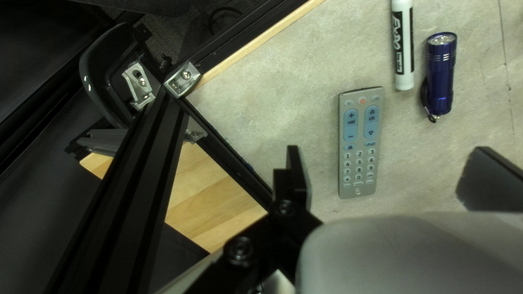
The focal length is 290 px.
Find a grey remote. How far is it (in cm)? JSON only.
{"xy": [360, 143], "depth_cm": 33.6}
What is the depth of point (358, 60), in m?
0.300
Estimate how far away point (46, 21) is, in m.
0.786
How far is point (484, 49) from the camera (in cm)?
30.7
